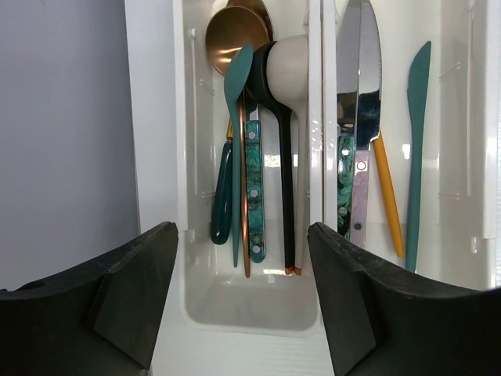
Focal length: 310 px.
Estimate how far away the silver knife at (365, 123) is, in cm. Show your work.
Real size ≈ 1.8 cm
Opposite edges: (355, 123), (379, 124)
Size in the image = √((379 - 355)² + (124 - 123)²) = 24 px
Distance from the camera = focal length × real size / size in the image = 310 × 1.8 / 24 = 23.2 cm
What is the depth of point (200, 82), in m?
0.232
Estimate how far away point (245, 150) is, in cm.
24.5
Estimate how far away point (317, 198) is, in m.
0.192
